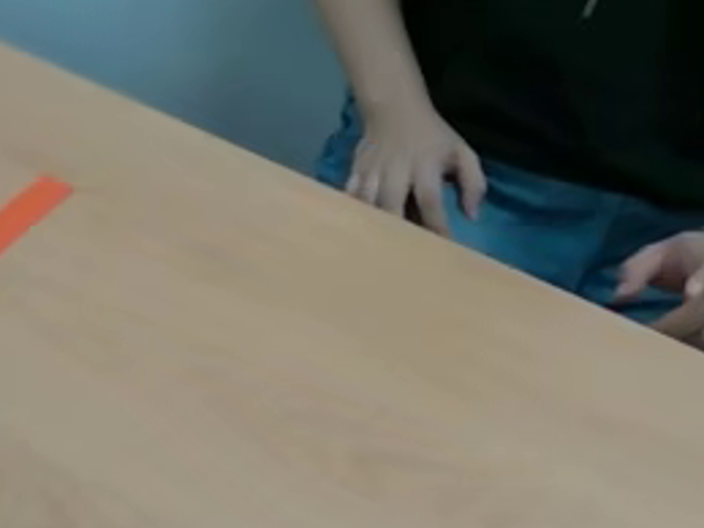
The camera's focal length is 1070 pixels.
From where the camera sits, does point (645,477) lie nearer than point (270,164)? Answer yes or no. Yes.
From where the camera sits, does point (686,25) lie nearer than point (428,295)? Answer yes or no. No.
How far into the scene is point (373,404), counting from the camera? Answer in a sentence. Looking through the camera, point (373,404) is about 52.9 cm away.
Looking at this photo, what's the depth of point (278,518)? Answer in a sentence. The camera sees point (278,518) at a depth of 46.6 cm.
